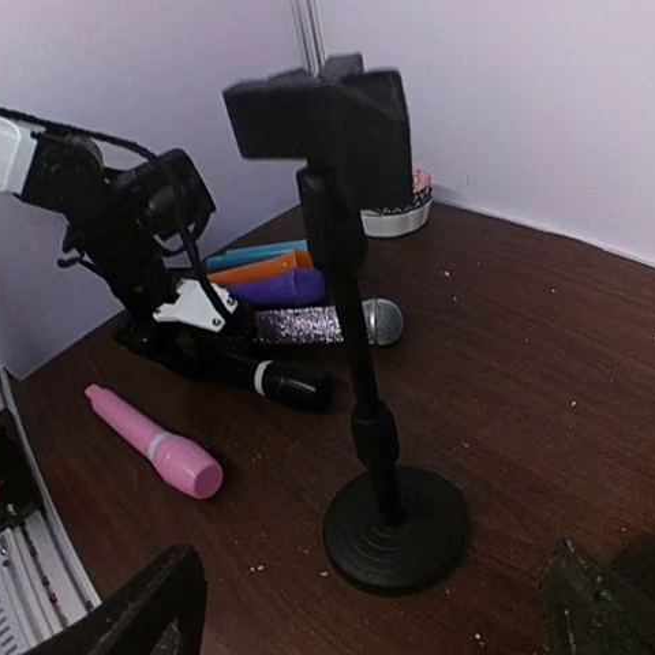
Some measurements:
### Would a person facing the camera see the smooth pink mic to the left of the microphone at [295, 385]?
[A] no
[B] yes
[A]

### If something struck the smooth pink mic on its right as seen in the photo, would the smooth pink mic move toward the edge or the middle of the frame?
[A] the middle
[B] the edge
[B]

